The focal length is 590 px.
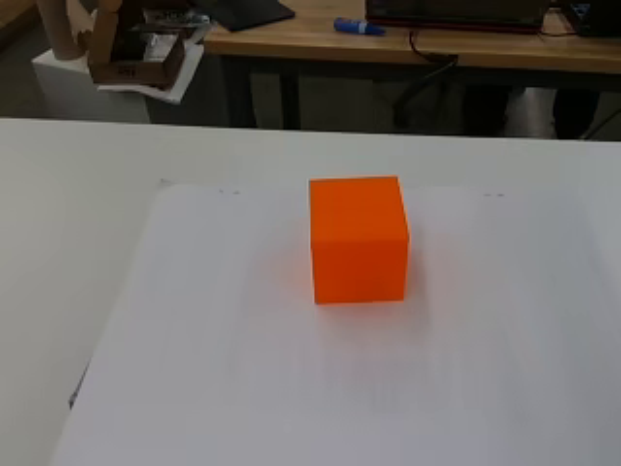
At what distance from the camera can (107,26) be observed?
4.555ft

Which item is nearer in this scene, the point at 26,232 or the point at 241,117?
the point at 26,232

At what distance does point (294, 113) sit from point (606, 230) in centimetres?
141.1

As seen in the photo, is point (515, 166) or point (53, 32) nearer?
point (515, 166)

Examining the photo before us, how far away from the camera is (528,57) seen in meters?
1.146

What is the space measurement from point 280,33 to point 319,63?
4.18 inches

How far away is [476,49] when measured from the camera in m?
1.168

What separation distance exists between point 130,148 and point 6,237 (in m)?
0.184

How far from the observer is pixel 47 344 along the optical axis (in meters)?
0.522

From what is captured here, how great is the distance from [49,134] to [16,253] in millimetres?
220

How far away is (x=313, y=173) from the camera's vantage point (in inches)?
27.02

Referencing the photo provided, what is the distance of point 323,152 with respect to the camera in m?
0.717

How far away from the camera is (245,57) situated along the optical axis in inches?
49.77

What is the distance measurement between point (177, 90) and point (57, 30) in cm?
32.9

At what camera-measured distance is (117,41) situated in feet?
4.805

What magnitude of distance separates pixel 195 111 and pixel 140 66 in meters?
0.253

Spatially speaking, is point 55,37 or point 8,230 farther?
point 55,37

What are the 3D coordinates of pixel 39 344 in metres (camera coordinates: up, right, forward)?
(-0.098, -0.240, 0.522)

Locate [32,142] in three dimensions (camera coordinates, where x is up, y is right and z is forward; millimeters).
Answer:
(115, -356, 753)

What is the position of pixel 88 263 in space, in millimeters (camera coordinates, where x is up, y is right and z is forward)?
(-30, -225, 593)

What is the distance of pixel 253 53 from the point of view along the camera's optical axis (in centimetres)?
124.6
